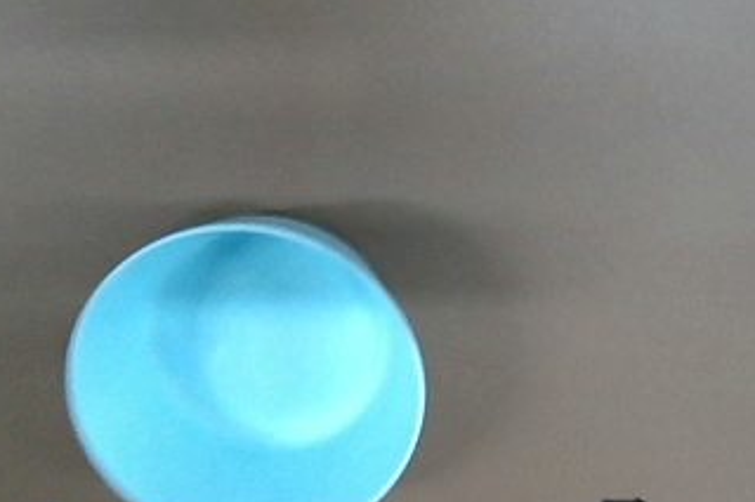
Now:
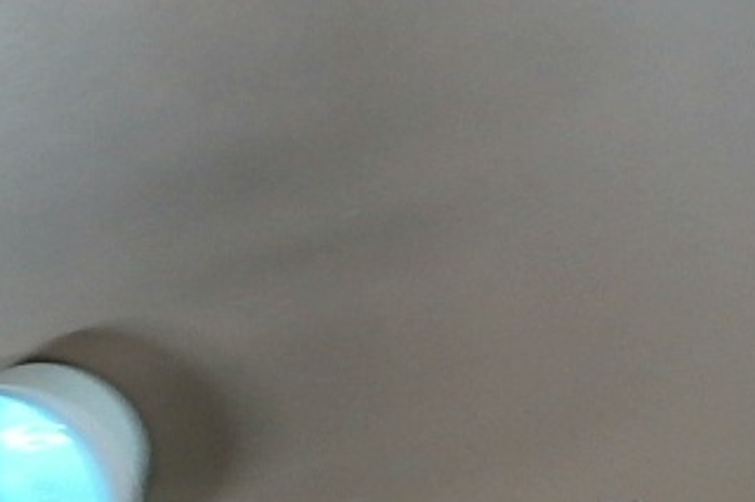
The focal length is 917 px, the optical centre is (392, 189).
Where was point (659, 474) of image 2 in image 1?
out of view
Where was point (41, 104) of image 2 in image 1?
out of view
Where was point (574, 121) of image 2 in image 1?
out of view
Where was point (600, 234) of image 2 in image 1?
out of view
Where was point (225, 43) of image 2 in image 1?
out of view
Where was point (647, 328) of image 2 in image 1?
out of view
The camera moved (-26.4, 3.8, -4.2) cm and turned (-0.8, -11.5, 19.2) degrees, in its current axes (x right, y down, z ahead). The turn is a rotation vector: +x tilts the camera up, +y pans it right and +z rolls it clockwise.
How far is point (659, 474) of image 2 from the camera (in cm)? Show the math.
Match in image 1: out of view, so can't triangulate
Depth ≈ 46.8 cm
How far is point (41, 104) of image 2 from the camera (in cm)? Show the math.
Match in image 1: out of view, so can't triangulate
Depth ≈ 44.1 cm
